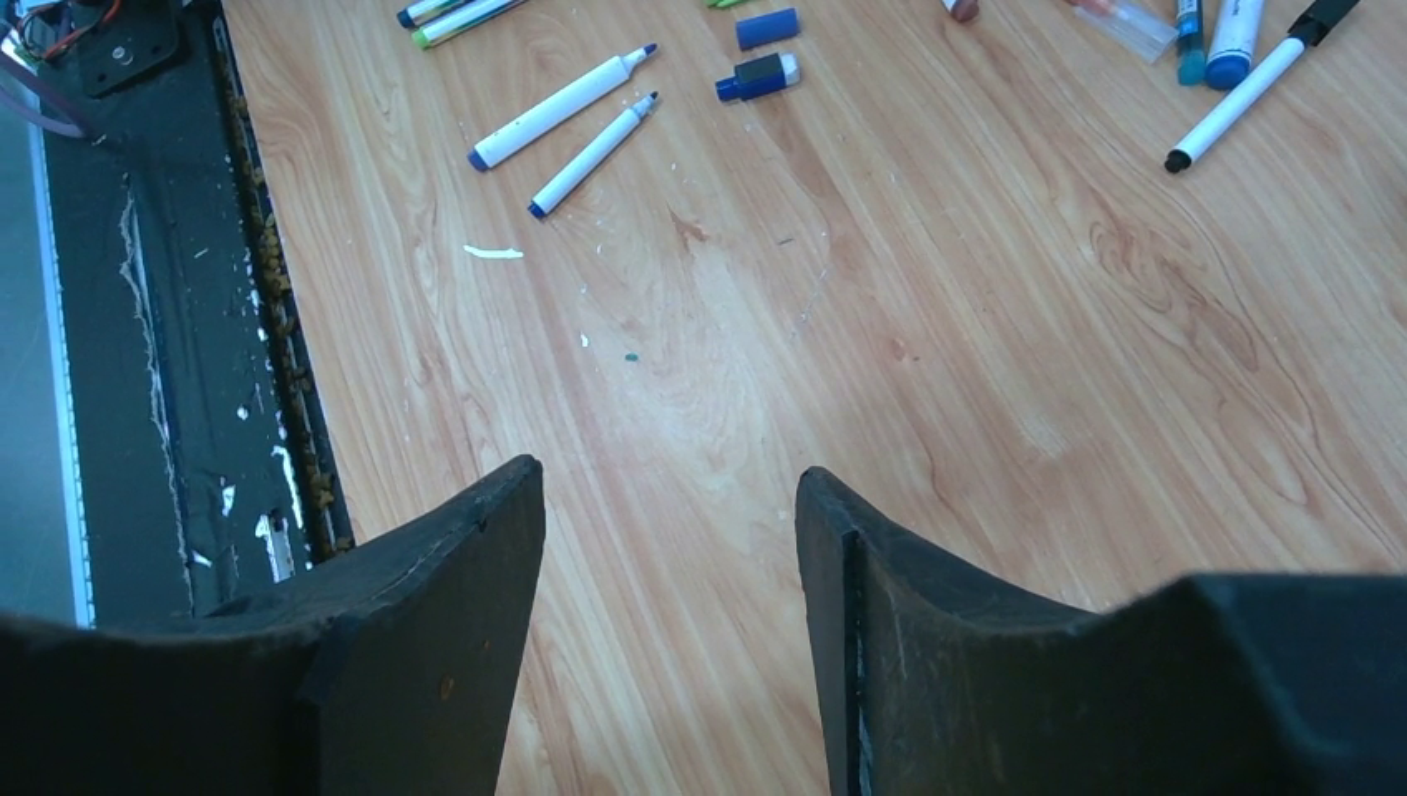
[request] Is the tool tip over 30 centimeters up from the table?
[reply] no
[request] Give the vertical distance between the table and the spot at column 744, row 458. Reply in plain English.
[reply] Relative to the table, the height of the spot at column 744, row 458 is 0.0 centimeters.
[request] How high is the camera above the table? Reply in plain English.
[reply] The lens's height over the table is 29.8 centimeters.
